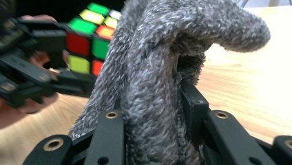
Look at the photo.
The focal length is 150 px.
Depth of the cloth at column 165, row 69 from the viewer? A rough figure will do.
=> 7 cm
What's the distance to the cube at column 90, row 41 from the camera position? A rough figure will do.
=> 11 cm
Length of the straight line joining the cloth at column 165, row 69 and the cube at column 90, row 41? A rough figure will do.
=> 7 cm
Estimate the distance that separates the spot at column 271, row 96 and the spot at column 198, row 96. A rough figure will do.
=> 17 cm
